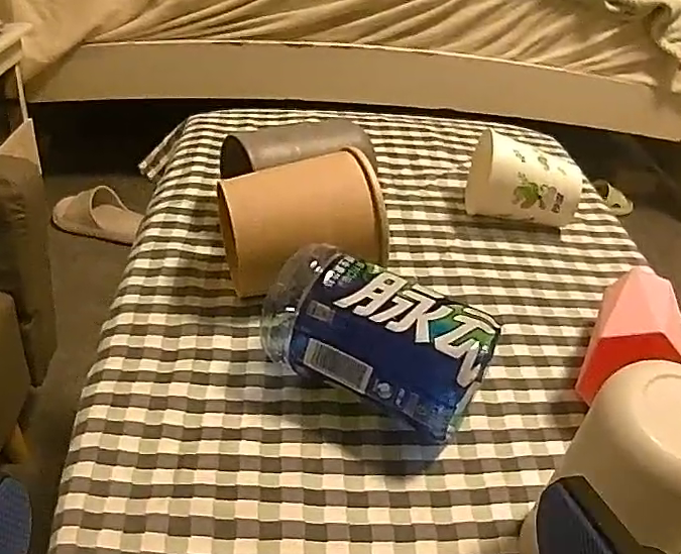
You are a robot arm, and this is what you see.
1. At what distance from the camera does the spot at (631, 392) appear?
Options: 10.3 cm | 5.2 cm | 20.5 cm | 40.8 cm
20.5 cm
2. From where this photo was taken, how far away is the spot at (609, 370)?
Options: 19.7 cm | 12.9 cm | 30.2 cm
30.2 cm
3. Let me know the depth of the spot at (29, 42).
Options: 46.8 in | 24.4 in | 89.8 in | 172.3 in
46.8 in
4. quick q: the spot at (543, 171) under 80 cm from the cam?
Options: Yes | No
Yes
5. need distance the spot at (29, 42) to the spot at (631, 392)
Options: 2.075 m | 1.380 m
1.380 m
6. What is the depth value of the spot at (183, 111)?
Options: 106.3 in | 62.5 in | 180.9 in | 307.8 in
62.5 in
